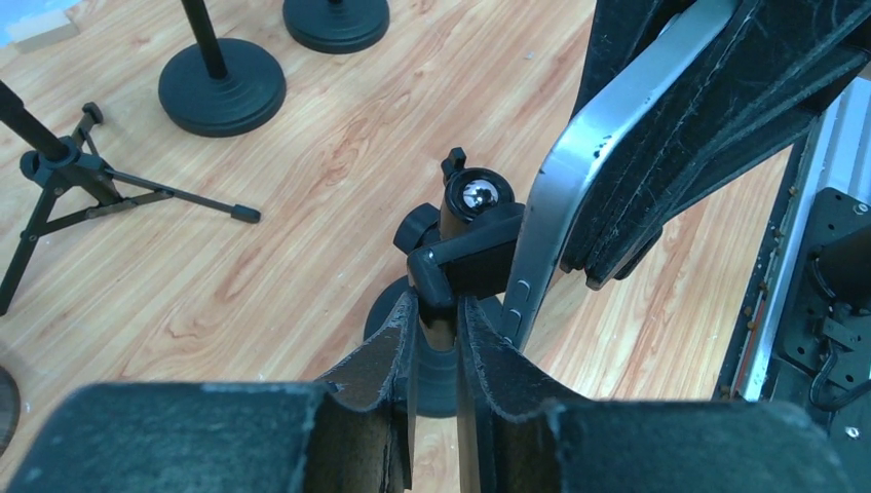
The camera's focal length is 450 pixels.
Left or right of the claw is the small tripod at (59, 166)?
left

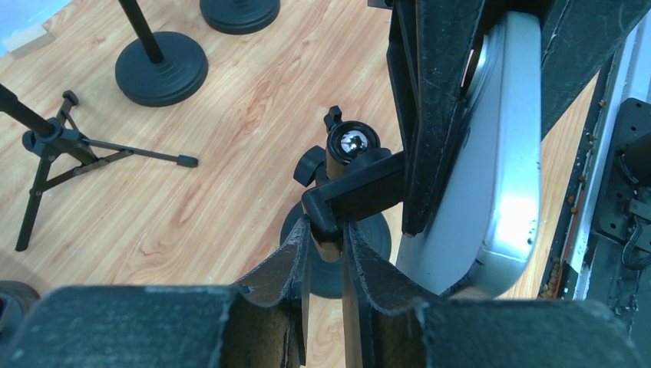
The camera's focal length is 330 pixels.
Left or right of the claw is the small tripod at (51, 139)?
left

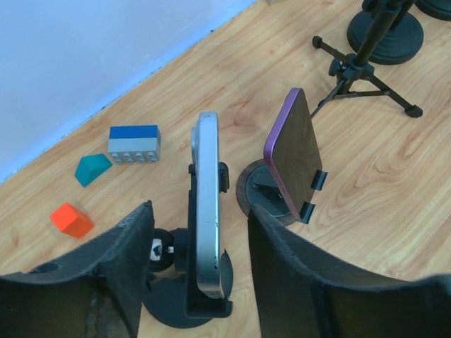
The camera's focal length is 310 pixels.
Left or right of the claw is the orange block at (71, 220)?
left

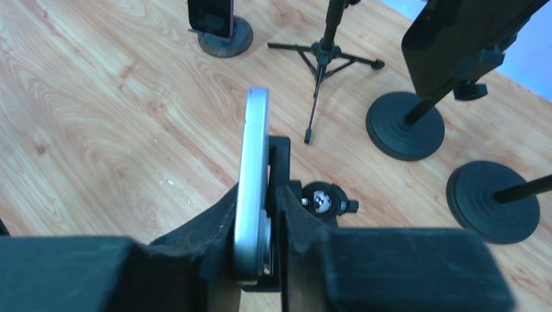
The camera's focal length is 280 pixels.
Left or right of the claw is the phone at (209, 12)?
left

